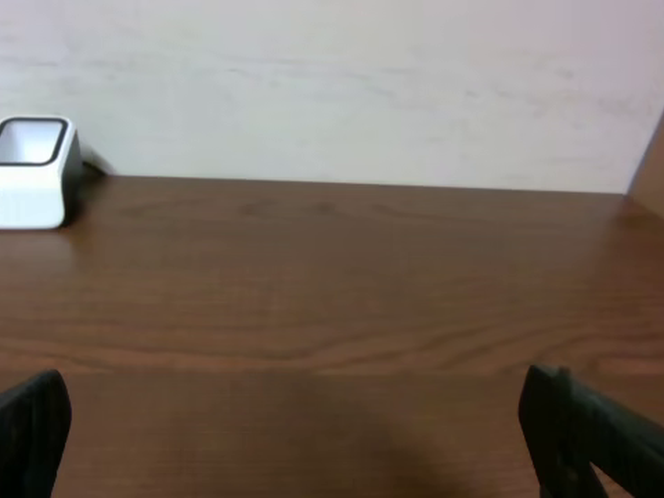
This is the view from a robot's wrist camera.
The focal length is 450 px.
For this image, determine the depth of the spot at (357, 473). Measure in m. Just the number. 0.261
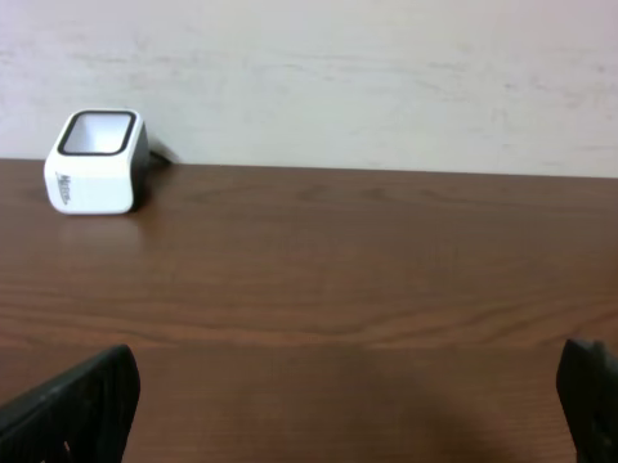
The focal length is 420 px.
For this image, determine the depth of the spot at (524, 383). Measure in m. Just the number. 0.288
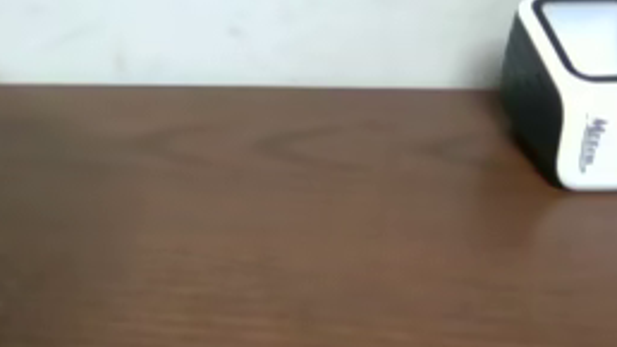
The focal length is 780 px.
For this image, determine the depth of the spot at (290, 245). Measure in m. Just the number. 0.434
